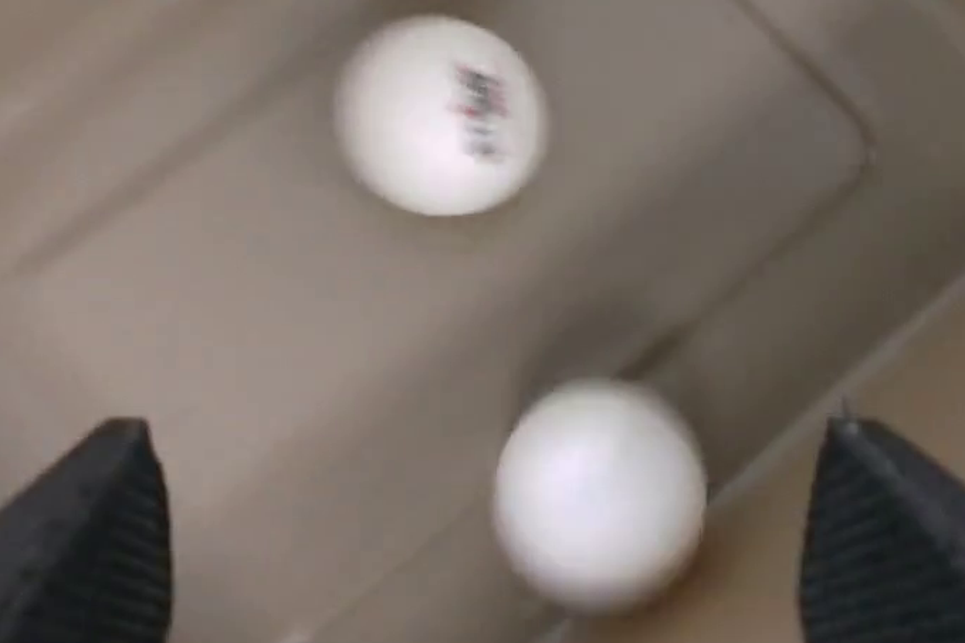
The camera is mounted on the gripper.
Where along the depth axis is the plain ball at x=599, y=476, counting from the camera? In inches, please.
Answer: 9 in
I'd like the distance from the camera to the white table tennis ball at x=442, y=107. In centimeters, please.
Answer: 24 cm
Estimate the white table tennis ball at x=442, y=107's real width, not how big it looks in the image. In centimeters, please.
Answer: 4 cm
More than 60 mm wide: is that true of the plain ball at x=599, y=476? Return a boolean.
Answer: False
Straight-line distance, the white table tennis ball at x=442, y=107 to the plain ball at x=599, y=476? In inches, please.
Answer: 3 in
